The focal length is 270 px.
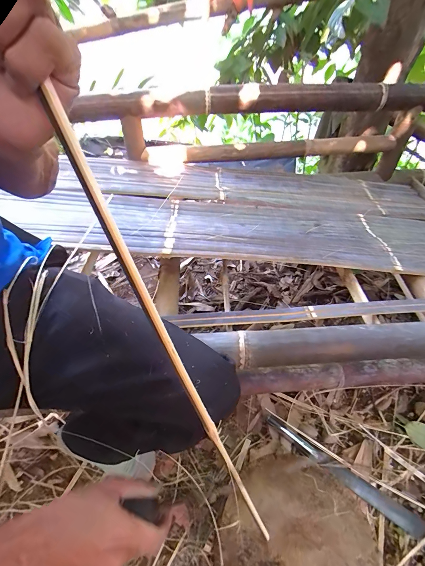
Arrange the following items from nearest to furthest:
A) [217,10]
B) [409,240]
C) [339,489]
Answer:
[339,489]
[409,240]
[217,10]

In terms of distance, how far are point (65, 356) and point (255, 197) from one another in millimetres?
586

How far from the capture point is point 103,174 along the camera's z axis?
0.749 metres

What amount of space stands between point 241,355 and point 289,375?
0.214 meters

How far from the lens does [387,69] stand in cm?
85.7

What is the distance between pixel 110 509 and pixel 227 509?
0.856 ft

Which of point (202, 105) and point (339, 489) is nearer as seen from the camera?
point (339, 489)

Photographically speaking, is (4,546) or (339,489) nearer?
(4,546)

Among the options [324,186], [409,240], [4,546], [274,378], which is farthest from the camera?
[324,186]

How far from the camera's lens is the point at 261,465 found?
0.494m

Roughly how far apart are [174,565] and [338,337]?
1.823 feet

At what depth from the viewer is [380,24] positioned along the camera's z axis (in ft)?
2.154

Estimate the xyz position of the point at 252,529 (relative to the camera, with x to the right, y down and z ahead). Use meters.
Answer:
(0.065, 0.402, 0.421)

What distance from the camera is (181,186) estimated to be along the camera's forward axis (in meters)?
0.745

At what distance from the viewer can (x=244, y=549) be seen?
404 mm

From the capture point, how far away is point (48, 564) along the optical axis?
0.860ft

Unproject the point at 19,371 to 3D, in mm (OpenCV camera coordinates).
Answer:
(-237, 110, 338)

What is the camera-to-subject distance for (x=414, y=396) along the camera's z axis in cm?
72.0

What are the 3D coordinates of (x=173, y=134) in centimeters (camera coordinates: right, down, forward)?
(-30.9, -119.8, 226.0)

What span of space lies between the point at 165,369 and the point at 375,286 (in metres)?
0.969

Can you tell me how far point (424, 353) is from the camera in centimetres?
46.7

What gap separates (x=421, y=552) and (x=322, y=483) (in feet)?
1.017

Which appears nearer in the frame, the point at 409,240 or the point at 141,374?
the point at 141,374
